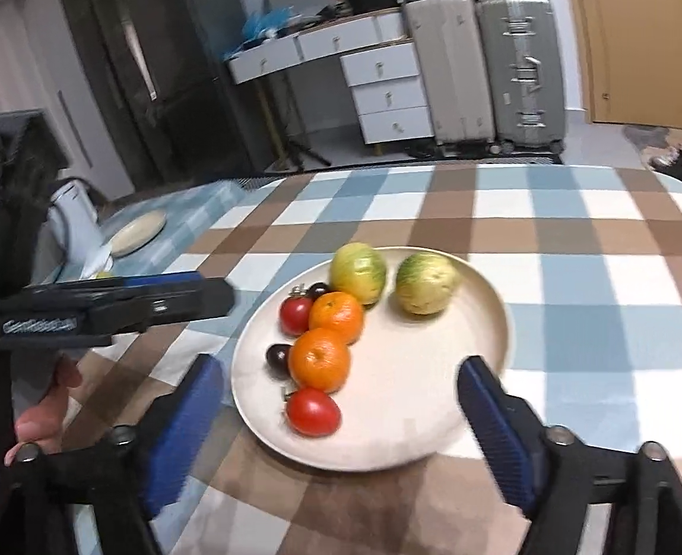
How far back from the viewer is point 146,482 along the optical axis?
6.4cm

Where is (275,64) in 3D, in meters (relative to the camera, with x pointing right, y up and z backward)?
(-0.330, 1.072, -1.595)

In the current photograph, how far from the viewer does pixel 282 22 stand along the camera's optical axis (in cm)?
168.5

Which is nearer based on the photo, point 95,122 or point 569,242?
point 569,242

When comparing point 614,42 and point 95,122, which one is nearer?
point 614,42

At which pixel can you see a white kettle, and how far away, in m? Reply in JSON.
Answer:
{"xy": [70, 220], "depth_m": 0.871}

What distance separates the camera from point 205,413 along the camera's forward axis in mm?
101

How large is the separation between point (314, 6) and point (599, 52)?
1.685 m

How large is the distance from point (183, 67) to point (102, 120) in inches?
45.81

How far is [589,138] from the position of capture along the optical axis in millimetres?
1503

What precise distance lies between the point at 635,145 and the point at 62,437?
2.266 m

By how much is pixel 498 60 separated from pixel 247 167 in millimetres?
1515

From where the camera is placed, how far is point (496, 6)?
3.608 feet

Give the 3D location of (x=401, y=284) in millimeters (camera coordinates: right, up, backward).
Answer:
(44, -5, -262)

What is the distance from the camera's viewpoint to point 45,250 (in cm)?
96.7

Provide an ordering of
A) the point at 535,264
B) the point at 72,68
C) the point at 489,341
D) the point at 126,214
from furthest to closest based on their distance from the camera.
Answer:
the point at 72,68 > the point at 126,214 > the point at 535,264 > the point at 489,341

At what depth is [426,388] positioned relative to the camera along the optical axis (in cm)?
22.7

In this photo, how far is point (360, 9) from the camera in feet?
4.544

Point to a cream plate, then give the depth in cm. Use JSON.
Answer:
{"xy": [441, 387], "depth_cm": 22.4}
